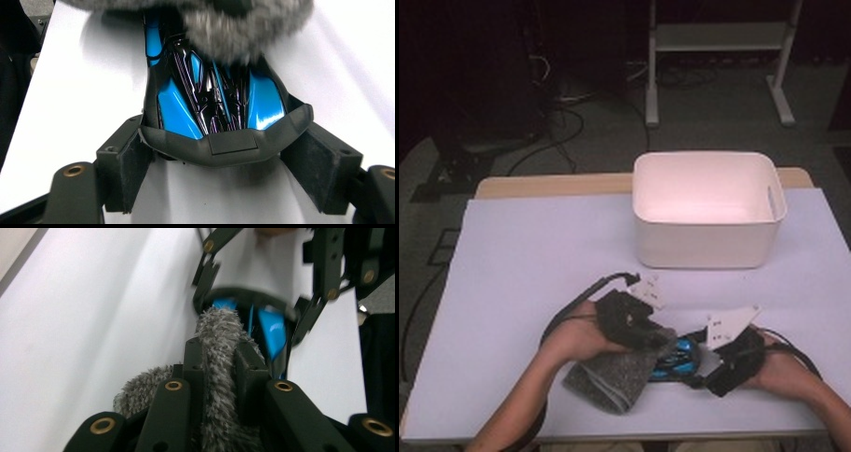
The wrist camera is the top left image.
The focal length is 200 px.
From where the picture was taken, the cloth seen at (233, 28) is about 0.073 m away.
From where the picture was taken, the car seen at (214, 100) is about 0.078 m away.
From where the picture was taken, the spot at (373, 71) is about 0.137 m away.
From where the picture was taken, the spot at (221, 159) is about 0.062 m away.
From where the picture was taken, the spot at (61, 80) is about 0.128 m away.
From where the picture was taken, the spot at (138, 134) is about 0.070 m away.
